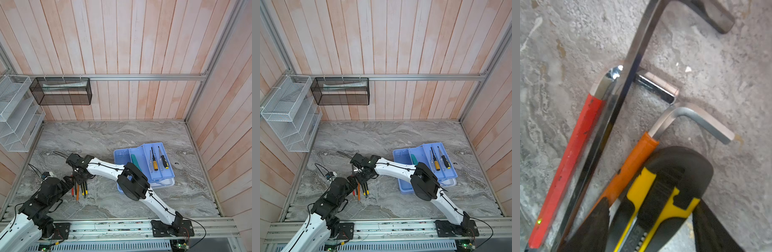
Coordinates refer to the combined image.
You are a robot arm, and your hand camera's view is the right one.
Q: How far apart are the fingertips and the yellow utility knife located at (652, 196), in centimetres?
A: 1.6 centimetres.
